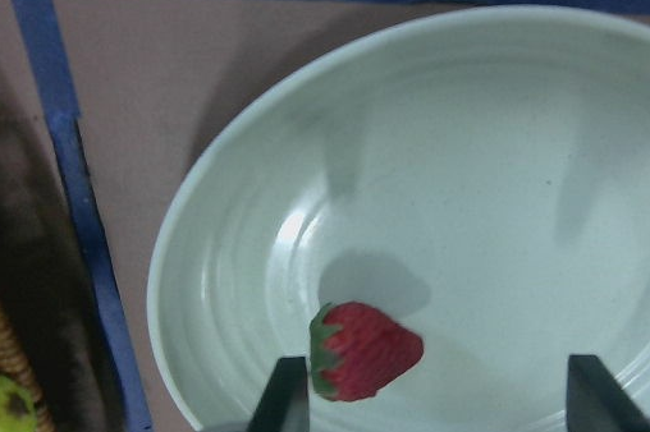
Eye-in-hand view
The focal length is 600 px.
Operator: In 3D, how far are the fingertips from the plate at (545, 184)?
Robot: 7 cm
